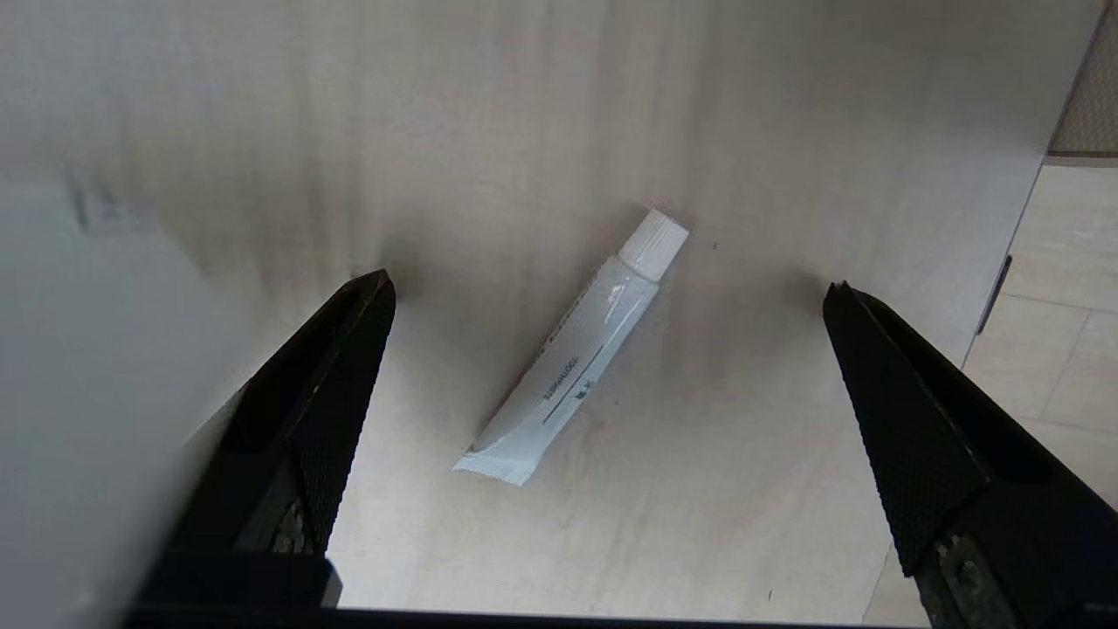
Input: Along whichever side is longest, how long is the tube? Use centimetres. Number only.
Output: 7.8
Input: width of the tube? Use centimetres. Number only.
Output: 1.5
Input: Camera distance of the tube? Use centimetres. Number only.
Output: 12.9
